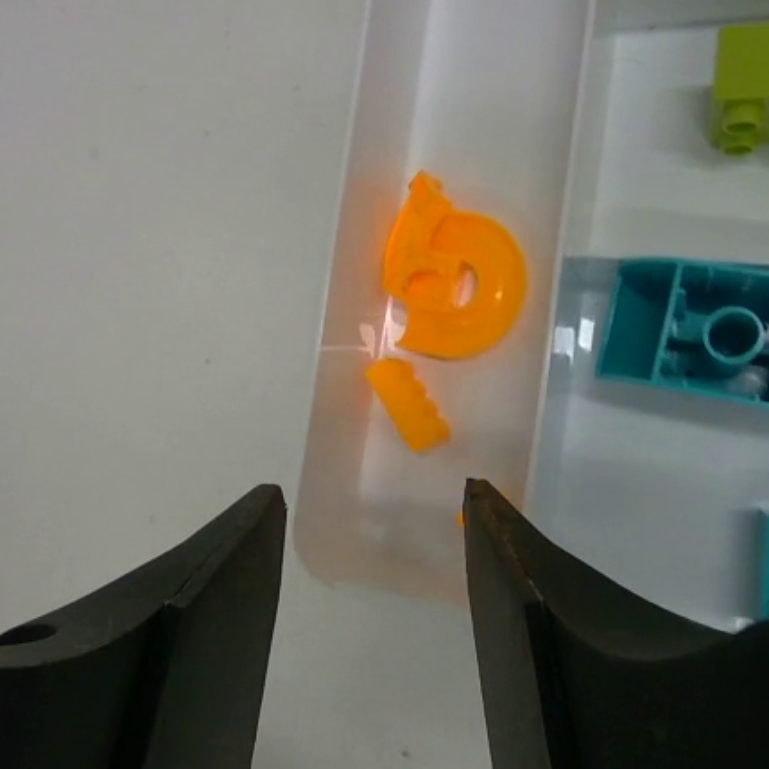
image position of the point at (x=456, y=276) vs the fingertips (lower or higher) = higher
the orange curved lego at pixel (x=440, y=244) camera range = 23.2 cm
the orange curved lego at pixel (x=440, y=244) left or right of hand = right
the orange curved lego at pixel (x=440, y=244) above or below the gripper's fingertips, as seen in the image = above
